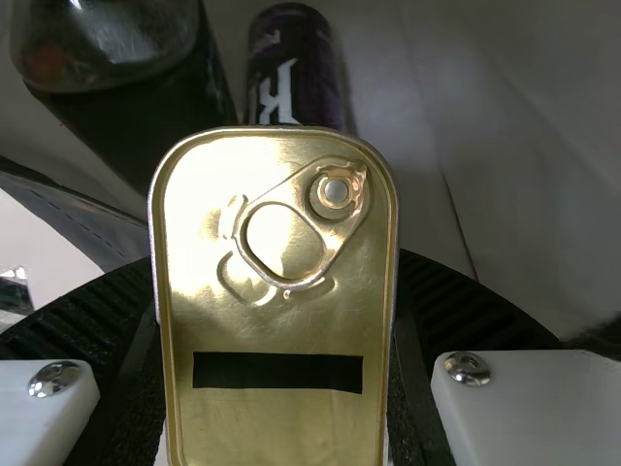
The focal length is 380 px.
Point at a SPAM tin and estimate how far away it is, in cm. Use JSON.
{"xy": [281, 320], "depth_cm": 8.5}
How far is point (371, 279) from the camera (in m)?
0.084
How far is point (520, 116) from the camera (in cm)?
25.7
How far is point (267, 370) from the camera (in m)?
0.087
